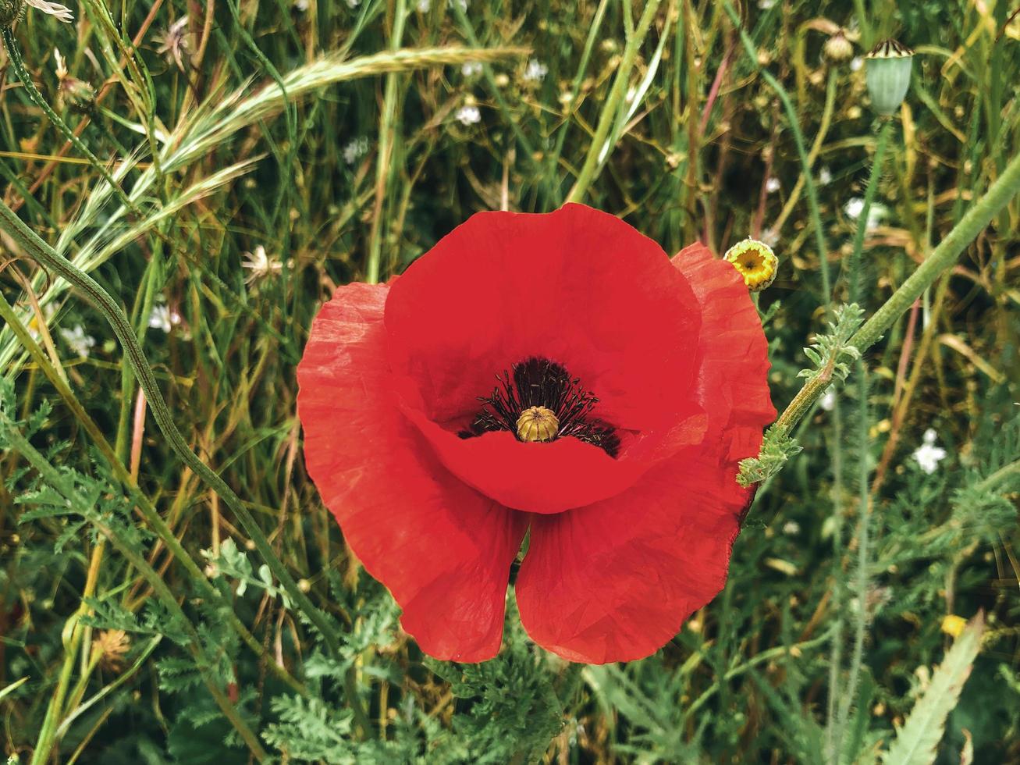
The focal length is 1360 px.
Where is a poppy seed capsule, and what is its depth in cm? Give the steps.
Pixel: (889, 76)
Edges: (883, 116), (893, 40)
Size in the image = sqrt((893 - 883)^2 + (116 - 40)^2) = 77 px
Physical size: about 1.4 cm
Depth = focal length * physical size / size in the image = 1360 * 1.4 / 77 = 24.7 cm
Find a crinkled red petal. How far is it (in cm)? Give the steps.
Pixel: (663, 512)
Edges: (577, 659), (755, 310)
Size in the image = sqrt((755 - 577)^2 + (659 - 310)^2) = 392 px
Physical size: about 6.3 cm
Depth = focal length * physical size / size in the image = 1360 * 6.3 / 392 = 21.9 cm
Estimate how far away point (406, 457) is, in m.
0.220
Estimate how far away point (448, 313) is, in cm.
23.8
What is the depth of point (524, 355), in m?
0.257
